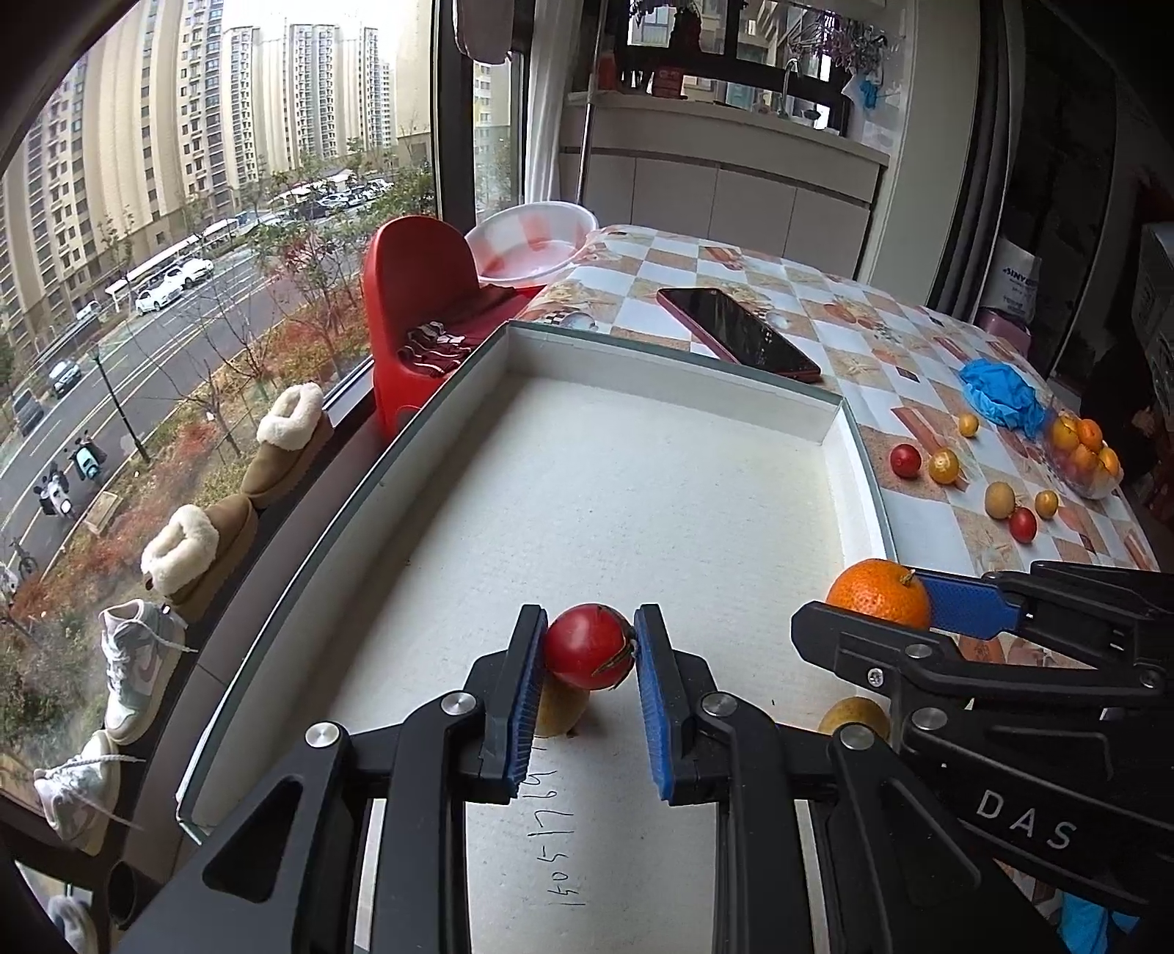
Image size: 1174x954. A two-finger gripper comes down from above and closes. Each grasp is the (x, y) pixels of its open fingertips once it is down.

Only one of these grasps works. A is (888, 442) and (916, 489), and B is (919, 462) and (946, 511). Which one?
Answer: A

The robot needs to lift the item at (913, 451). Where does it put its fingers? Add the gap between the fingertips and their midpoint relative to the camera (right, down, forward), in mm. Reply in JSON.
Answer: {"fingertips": [[892, 445], [917, 486]], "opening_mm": 38, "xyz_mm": [198, -24, 237]}

